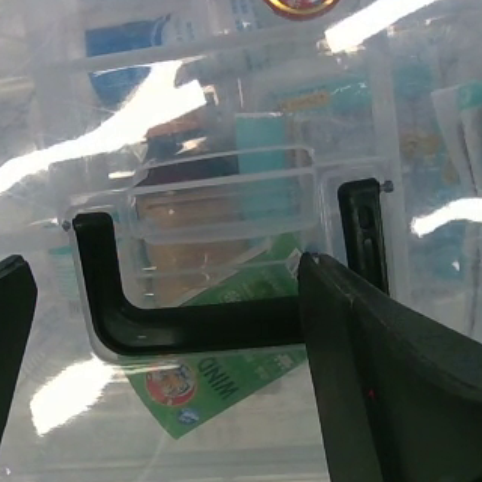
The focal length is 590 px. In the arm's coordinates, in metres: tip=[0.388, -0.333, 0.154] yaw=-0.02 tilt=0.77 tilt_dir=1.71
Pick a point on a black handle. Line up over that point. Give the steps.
Black handle: at (130, 329)
Going straight down, the gripper lands at: (220, 197)
Error right in the picture ≈ -0.011 m
Error up in the picture ≈ -0.019 m
Picture right, in the arm's axes = (cos(yaw), sin(yaw)) = (cos(-0.02), sin(-0.02)) = (1.000, -0.020)
Picture up, in the arm's axes = (-sin(yaw), cos(yaw)) = (0.020, 1.000)
Move = error right × picture right + error up × picture up = -0.011 × (1.000, -0.020) + (-0.019) × (0.020, 1.000) = (-0.011, -0.019) m
Goal = tip + move = (0.388, -0.333) + (-0.011, -0.019) = (0.377, -0.352) m
Length of the move = √((-0.011)² + (-0.019)²) = 0.022 m
Lined up already (within 0.02 m)? 0.022 ≥ 0.02, so no
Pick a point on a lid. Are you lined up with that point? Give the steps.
Lid: at (179, 50)
Going straight down, the gripper lands at: (220, 197)
Error right in the picture ≈ -0.019 m
Error up in the picture ≈ 0.069 m
Picture right, in the arm's axes = (cos(yaw), sin(yaw)) = (cos(-0.02), sin(-0.02)) = (1.000, -0.020)
Picture up, in the arm's axes = (-sin(yaw), cos(yaw)) = (0.020, 1.000)
Move = error right × picture right + error up × picture up = -0.019 × (1.000, -0.020) + 0.069 × (0.020, 1.000) = (-0.018, 0.069) m
Goal = tip + move = (0.388, -0.333) + (-0.018, 0.069) = (0.370, -0.264) m
Length of the move = √((-0.018)² + 0.069²) = 0.071 m
Lined up (within 0.02 m)? 0.071 ≥ 0.02, so no
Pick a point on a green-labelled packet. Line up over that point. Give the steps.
Green-labelled packet: at (186, 392)
Going straight down, the gripper lands at: (220, 197)
Error right in the picture ≈ 0.003 m
Error up in the picture ≈ -0.040 m
Picture right, in the arm's axes = (cos(yaw), sin(yaw)) = (cos(-0.02), sin(-0.02)) = (1.000, -0.020)
Picture up, in the arm's axes = (-sin(yaw), cos(yaw)) = (0.020, 1.000)
Move = error right × picture right + error up × picture up = 0.003 × (1.000, -0.020) + (-0.040) × (0.020, 1.000) = (0.002, -0.040) m
Goal = tip + move = (0.388, -0.333) + (0.002, -0.040) = (0.390, -0.373) m
Length of the move = √(0.002² + (-0.040)²) = 0.040 m
Lined up already (within 0.02 m)? 0.040 ≥ 0.02, so no
